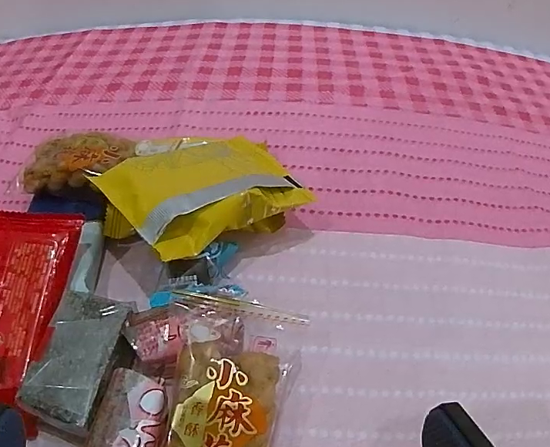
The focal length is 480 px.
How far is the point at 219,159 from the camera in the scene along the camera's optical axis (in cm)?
24.6

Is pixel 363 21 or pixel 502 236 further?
pixel 363 21

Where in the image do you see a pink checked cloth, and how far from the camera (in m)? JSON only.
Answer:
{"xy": [457, 247], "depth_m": 0.255}

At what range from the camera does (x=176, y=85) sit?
37.3 centimetres

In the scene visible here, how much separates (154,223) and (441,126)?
0.779 feet

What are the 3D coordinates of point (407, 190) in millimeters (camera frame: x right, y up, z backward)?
(82, 21, -287)

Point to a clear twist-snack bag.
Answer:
(223, 432)

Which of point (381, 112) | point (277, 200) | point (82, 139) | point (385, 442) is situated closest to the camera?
point (385, 442)

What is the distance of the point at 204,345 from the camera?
6.57 inches

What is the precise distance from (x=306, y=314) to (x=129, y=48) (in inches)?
13.44

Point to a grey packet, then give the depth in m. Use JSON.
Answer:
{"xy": [76, 363], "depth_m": 0.173}

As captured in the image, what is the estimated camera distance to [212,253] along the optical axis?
0.220m

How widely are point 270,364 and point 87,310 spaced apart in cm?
8.4

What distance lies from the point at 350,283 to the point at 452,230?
0.249ft

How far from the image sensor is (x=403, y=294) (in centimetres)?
23.2

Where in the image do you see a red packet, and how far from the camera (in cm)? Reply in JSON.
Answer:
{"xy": [11, 305], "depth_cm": 19.3}

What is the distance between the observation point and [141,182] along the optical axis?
0.712ft

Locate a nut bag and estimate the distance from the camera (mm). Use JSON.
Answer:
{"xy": [72, 159], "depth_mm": 243}

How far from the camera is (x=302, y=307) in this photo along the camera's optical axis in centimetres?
22.6

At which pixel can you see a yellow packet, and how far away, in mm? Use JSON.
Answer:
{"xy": [203, 193], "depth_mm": 214}

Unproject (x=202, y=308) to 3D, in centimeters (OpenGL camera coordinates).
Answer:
(-2.8, -3.3, -18.4)

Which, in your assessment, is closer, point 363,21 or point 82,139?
point 82,139

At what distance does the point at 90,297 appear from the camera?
0.196m
